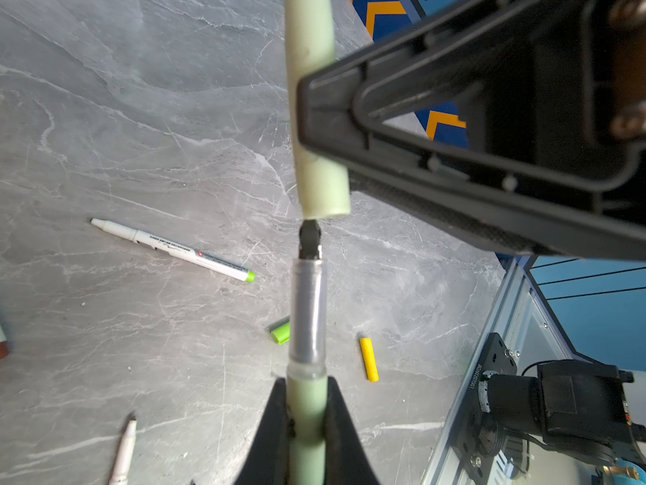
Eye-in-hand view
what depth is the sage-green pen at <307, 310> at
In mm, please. 73 mm
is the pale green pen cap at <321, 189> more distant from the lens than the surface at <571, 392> no
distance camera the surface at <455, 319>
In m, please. 0.425 m
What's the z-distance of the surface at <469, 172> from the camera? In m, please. 0.063 m
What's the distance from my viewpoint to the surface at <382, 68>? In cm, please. 6.4 cm
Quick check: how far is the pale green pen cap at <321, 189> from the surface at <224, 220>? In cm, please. 21.0 cm
